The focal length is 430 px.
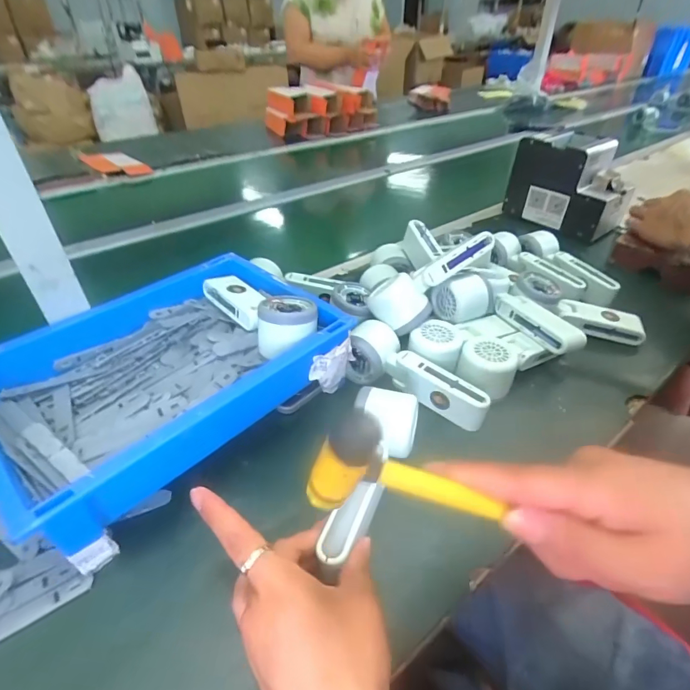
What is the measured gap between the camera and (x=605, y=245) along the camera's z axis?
811 millimetres

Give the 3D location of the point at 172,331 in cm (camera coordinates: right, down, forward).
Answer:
(-17.9, -1.4, 44.6)

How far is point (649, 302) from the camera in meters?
0.641

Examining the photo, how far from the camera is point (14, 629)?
11.23 inches

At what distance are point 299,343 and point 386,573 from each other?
0.663 feet

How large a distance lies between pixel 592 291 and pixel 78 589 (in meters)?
0.641

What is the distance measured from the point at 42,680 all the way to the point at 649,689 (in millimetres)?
501

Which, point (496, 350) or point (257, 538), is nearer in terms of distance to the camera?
point (257, 538)

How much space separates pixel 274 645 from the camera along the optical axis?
0.226 meters

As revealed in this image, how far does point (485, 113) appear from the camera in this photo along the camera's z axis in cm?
178.9

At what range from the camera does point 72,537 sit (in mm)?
283

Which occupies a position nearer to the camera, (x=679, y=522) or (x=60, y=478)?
(x=679, y=522)

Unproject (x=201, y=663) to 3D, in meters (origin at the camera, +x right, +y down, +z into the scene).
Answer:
(-0.096, 0.213, 0.286)

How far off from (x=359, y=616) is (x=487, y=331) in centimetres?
34.3

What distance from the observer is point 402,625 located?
0.958 feet

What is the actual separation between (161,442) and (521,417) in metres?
0.354

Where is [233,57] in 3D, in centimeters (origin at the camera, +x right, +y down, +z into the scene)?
(-60.6, -156.9, 234.2)

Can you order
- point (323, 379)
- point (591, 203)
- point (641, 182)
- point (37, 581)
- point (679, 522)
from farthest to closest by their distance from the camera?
1. point (641, 182)
2. point (591, 203)
3. point (323, 379)
4. point (37, 581)
5. point (679, 522)

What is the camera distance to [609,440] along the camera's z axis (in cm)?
45.0

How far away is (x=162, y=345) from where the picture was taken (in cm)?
43.3

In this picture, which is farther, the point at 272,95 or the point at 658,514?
the point at 272,95

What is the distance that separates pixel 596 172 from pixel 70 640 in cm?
91.8

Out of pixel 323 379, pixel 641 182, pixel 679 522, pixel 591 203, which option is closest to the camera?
pixel 679 522
